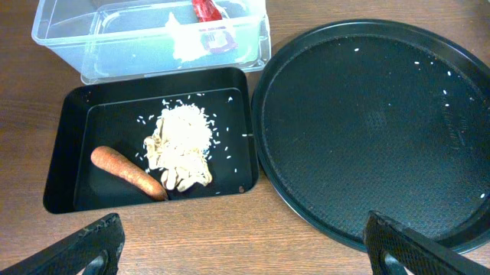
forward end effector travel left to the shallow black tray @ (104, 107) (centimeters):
30.5
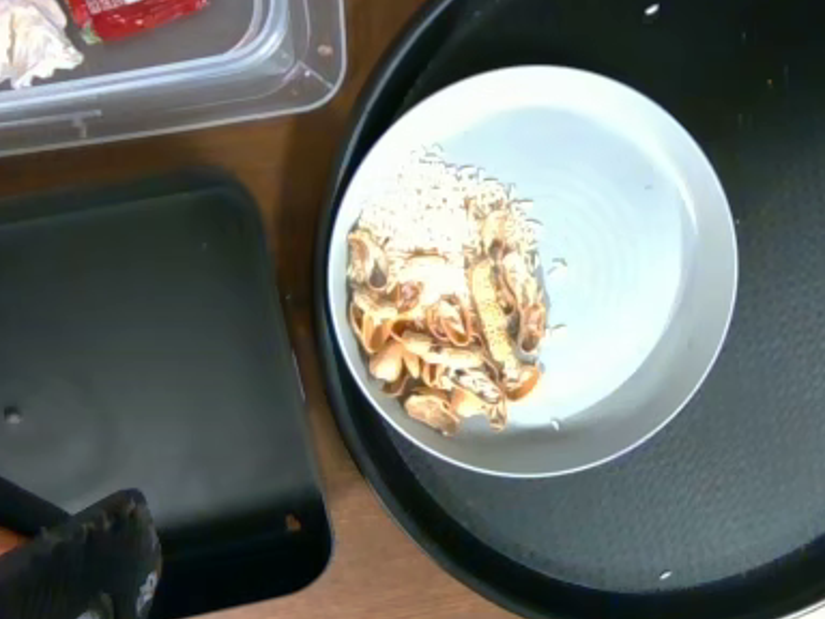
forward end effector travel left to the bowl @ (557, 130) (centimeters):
24.8
